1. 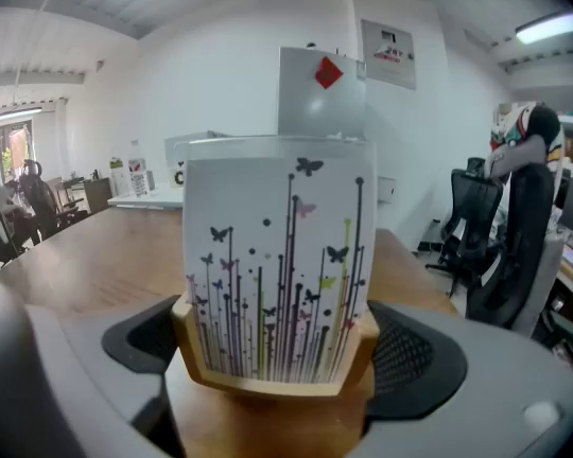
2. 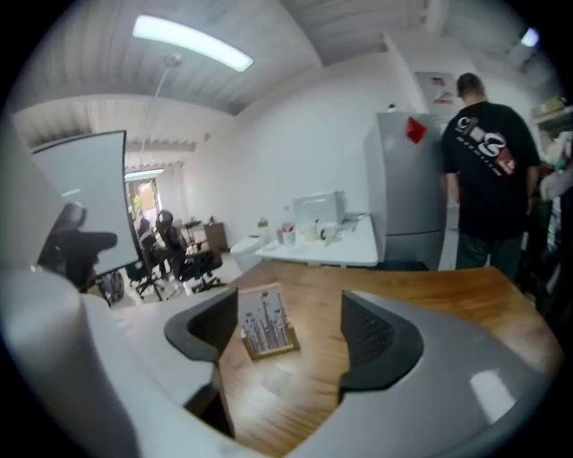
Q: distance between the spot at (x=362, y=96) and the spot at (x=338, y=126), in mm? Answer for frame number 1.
254
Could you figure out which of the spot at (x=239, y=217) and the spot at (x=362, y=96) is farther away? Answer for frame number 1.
spot at (x=362, y=96)
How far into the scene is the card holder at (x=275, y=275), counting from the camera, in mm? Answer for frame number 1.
84
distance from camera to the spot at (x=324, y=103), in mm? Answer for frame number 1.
761
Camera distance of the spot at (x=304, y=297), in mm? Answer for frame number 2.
381
